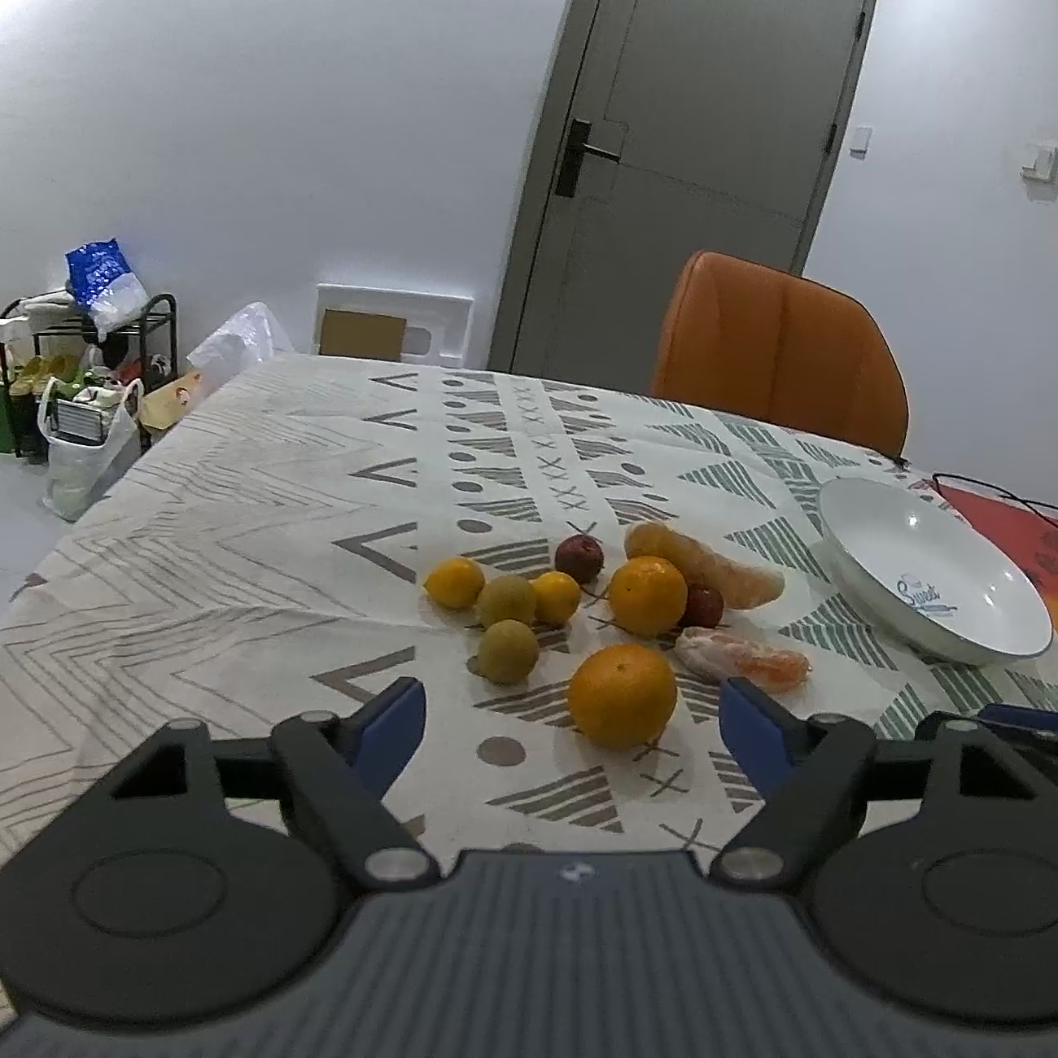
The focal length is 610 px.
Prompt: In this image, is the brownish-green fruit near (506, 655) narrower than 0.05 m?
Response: yes

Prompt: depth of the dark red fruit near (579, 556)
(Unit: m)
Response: about 0.313 m

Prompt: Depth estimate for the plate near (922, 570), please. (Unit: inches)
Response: about 16.6 in

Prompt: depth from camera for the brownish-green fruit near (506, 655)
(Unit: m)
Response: about 0.243 m

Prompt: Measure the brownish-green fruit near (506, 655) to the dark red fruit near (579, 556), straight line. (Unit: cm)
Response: about 8.5 cm

